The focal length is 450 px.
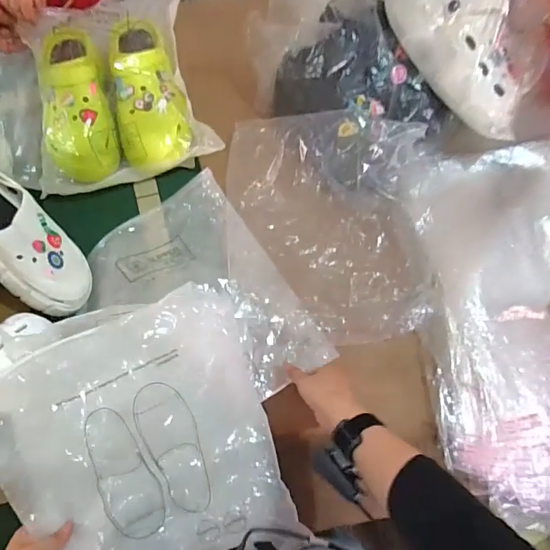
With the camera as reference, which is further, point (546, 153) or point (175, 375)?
point (546, 153)

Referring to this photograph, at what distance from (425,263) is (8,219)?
0.588 m

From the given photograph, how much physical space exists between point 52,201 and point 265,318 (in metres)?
0.388

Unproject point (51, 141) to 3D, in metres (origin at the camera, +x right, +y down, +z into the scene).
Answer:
(-0.345, -0.204, 0.685)

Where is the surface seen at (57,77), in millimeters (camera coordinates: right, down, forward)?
(-329, -295, 685)

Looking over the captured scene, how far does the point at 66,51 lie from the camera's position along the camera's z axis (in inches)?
26.88

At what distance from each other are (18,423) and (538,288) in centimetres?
72.2

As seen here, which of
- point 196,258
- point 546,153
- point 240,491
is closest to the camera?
point 240,491

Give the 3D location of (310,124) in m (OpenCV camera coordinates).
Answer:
(0.049, -0.223, 0.720)

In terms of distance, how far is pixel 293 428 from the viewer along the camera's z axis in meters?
0.637

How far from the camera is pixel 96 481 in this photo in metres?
0.474

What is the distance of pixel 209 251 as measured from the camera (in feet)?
2.327

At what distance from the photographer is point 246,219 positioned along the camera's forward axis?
0.743 metres

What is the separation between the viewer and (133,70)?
681 mm

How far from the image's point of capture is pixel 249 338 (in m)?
0.657

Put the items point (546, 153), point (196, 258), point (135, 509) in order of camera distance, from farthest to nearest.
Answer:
point (546, 153), point (196, 258), point (135, 509)

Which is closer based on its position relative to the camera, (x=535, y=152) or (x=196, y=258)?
(x=196, y=258)

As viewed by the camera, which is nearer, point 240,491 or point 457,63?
point 240,491

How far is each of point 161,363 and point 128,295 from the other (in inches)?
5.79

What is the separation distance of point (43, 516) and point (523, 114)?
0.900 m

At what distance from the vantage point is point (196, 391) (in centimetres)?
54.7

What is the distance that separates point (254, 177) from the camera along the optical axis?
78.1 cm

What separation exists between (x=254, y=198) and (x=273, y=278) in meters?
0.150
